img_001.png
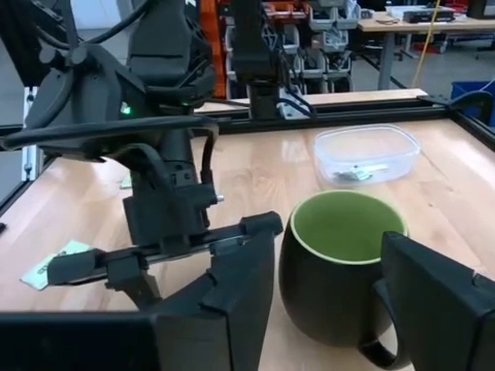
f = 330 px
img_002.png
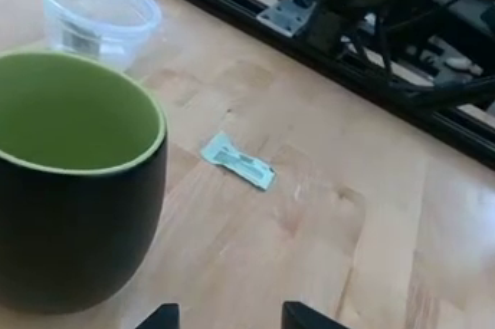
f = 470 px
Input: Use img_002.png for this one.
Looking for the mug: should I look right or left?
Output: left
